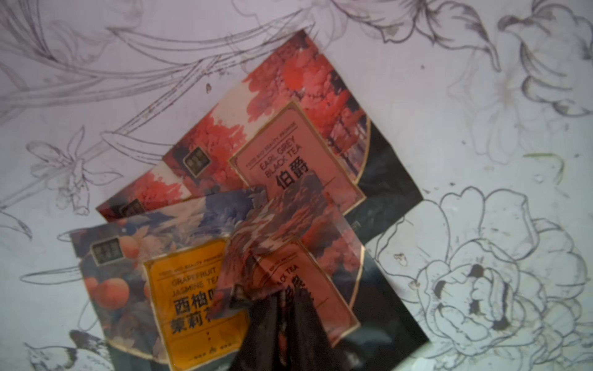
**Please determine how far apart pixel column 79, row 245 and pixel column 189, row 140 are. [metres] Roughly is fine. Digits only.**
0.07

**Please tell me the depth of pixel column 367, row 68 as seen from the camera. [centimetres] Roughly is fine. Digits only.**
9

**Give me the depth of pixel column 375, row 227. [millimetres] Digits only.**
96

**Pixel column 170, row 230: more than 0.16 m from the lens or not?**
No.

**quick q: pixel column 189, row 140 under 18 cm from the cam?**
Yes.

